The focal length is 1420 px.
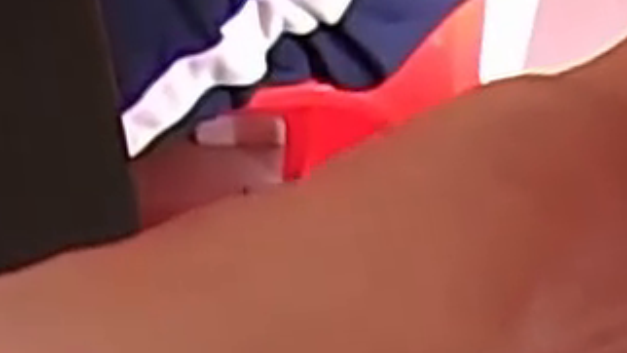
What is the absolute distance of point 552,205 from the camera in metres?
0.19

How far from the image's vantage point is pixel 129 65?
0.70m

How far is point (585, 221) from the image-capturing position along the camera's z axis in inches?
7.94

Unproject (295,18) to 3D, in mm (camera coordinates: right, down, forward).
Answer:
(-10, -82, 736)

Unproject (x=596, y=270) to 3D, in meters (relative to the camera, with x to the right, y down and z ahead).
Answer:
(0.039, 0.013, 0.204)

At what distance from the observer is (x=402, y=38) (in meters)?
0.79

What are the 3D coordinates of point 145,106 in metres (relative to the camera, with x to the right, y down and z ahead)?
(-0.086, -0.036, 0.721)

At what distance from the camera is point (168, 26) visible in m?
0.71

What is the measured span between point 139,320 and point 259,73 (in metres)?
0.61

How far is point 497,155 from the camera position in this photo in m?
0.18

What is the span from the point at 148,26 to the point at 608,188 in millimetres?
517

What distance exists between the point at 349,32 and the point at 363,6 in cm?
1.6

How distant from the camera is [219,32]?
0.72 meters

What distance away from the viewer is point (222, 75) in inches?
29.00

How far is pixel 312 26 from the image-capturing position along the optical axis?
2.436ft
